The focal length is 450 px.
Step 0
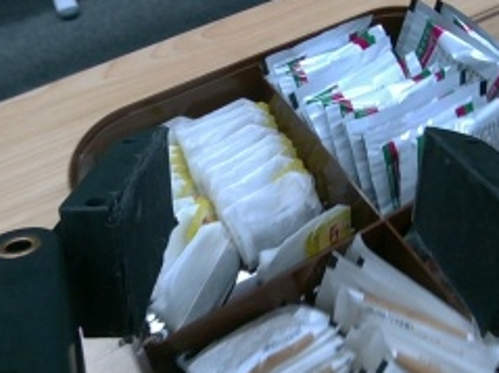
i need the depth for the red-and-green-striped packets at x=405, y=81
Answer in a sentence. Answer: That's 26.3 cm.
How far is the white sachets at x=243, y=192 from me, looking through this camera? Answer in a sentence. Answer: The depth is 24.9 cm.
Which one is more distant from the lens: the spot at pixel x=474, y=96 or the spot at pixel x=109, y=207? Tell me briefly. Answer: the spot at pixel x=474, y=96
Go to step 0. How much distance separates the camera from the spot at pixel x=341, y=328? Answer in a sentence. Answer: Its depth is about 20.3 cm.
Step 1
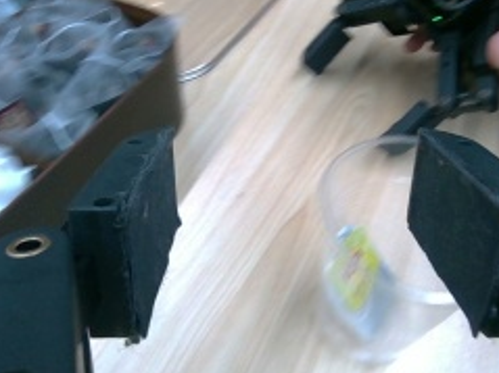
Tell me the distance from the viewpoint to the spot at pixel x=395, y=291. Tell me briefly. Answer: Somewhere near 14.8 cm.
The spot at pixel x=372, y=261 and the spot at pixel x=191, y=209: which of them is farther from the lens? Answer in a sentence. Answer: The spot at pixel x=191, y=209 is farther.
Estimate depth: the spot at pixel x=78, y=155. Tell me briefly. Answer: Somewhere near 22.0 cm.
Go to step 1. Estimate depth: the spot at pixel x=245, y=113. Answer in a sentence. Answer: The camera is 32.2 cm from the spot at pixel x=245, y=113.
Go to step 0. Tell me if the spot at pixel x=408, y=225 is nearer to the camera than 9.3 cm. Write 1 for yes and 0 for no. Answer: 0
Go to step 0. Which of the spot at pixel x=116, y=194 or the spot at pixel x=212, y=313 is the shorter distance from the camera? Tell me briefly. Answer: The spot at pixel x=116, y=194, I think.
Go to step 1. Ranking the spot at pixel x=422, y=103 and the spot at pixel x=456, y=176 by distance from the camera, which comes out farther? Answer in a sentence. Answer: The spot at pixel x=422, y=103, it's more distant.
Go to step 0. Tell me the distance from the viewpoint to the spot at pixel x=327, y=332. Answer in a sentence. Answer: The depth is 19.6 cm.
